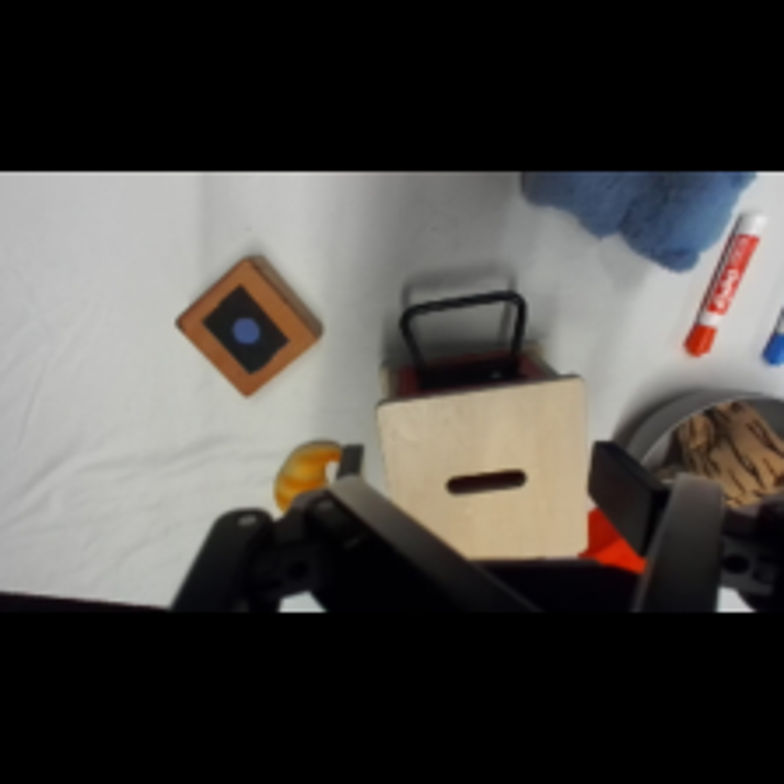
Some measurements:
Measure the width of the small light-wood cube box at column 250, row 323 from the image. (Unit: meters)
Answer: 0.094
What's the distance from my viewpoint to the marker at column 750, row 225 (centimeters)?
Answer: 36.2
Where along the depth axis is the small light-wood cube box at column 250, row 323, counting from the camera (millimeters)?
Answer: 366
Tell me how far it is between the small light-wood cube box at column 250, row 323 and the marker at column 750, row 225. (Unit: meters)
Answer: 0.437
